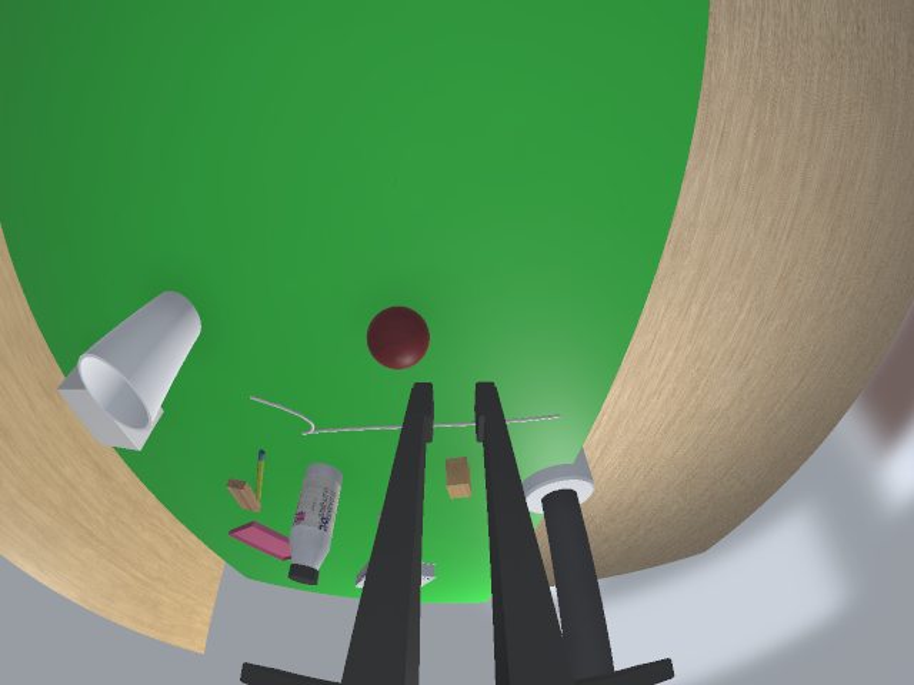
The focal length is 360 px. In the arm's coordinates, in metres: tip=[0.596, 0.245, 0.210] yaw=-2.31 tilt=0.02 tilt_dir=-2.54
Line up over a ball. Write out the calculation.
Ball: pixel (397, 337)
Spot straight below the gripper: (450, 271)
Gap right in the picture ≈ -0.033 m
Gap up in the picture ≈ -0.025 m
Picture right, in the arm's axes = (cos(yaw), sin(yaw)) = (cos(-2.31), sin(-2.31)) = (-0.674, -0.739)
Picture up, in the arm's axes = (-sin(yaw), cos(yaw)) = (0.739, -0.674)
Move = gap right * picture right + gap up * picture up = -0.033 * (-0.674, -0.739) + (-0.025) * (0.739, -0.674) = (0.004, 0.041) m
Target = tip + move = (0.596, 0.245) + (0.004, 0.041) = (0.600, 0.286) m
Distance to move = sqrt(0.004^2 + 0.041^2) = 0.041 m
Lined up to begin with (within 0.02 m)? 0.041 >= 0.02, so no
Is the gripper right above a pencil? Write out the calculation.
Pencil: pixel (260, 474)
Spot straight below the gripper: (450, 271)
Gap right in the picture ≈ -0.237 m
Gap up in the picture ≈ -0.247 m
Picture right, in the arm's axes = (cos(yaw), sin(yaw)) = (cos(-2.31), sin(-2.31)) = (-0.674, -0.739)
Picture up, in the arm's axes = (-sin(yaw), cos(yaw)) = (0.739, -0.674)
Move = gap right * picture right + gap up * picture up = -0.237 * (-0.674, -0.739) + (-0.247) * (0.739, -0.674) = (-0.023, 0.342) m
Target = tip + move = (0.596, 0.245) + (-0.023, 0.342) = (0.573, 0.587) m
Distance to move = sqrt((-0.023)^2 + 0.342^2) = 0.343 m
Lined up (within 0.02 m)? 0.343 >= 0.02, so no
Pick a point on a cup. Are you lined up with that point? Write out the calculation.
Cup: pixel (140, 360)
Spot straight below the gripper: (450, 271)
Gap right in the picture ≈ -0.206 m
Gap up in the picture ≈ -0.008 m
Picture right, in the arm's axes = (cos(yaw), sin(yaw)) = (cos(-2.31), sin(-2.31)) = (-0.674, -0.739)
Picture up, in the arm's axes = (-sin(yaw), cos(yaw)) = (0.739, -0.674)
Move = gap right * picture right + gap up * picture up = -0.206 * (-0.674, -0.739) + (-0.008) * (0.739, -0.674) = (0.133, 0.158) m
Target = tip + move = (0.596, 0.245) + (0.133, 0.158) = (0.729, 0.403) m
Distance to move = sqrt(0.133^2 + 0.158^2) = 0.207 m
Lined up (within 0.02 m)? 0.207 >= 0.02, so no
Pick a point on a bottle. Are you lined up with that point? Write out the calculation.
Bottle: pixel (313, 523)
Spot straight below the gripper: (450, 271)
Gap right in the picture ≈ -0.141 m
Gap up in the picture ≈ -0.224 m
Picture right, in the arm's axes = (cos(yaw), sin(yaw)) = (cos(-2.31), sin(-2.31)) = (-0.674, -0.739)
Picture up, in the arm's axes = (-sin(yaw), cos(yaw)) = (0.739, -0.674)
Move = gap right * picture right + gap up * picture up = -0.141 * (-0.674, -0.739) + (-0.224) * (0.739, -0.674) = (-0.071, 0.255) m
Target = tip + move = (0.596, 0.245) + (-0.071, 0.255) = (0.525, 0.500) m
Distance to move = sqrt((-0.071)^2 + 0.255^2) = 0.265 m
Lined up (within 0.02 m)? 0.265 >= 0.02, so no
